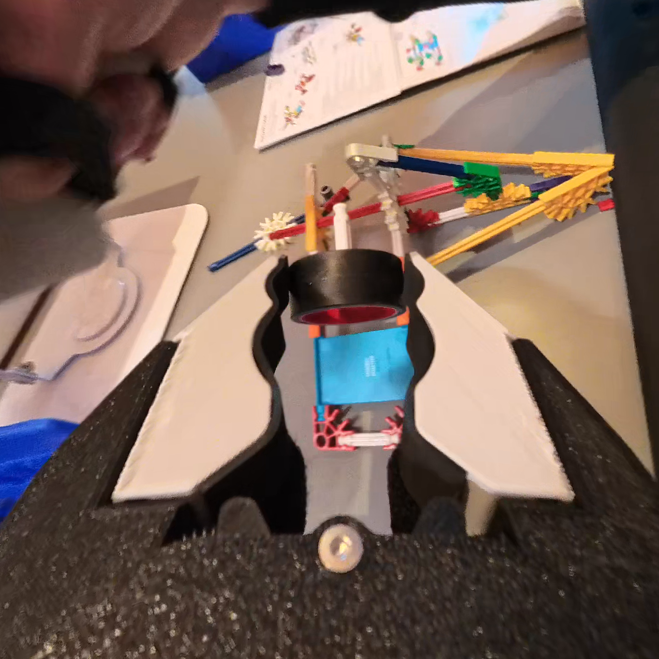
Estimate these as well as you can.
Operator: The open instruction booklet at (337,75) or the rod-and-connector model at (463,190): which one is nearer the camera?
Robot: The rod-and-connector model
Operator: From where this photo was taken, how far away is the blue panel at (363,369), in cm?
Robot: About 21.6 centimeters
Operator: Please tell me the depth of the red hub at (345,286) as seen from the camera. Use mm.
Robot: About 122 millimeters
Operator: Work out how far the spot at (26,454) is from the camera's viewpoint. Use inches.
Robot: About 7.7 inches
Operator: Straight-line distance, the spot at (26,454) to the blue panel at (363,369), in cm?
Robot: About 16.5 centimeters
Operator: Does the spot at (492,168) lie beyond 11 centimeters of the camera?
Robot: Yes
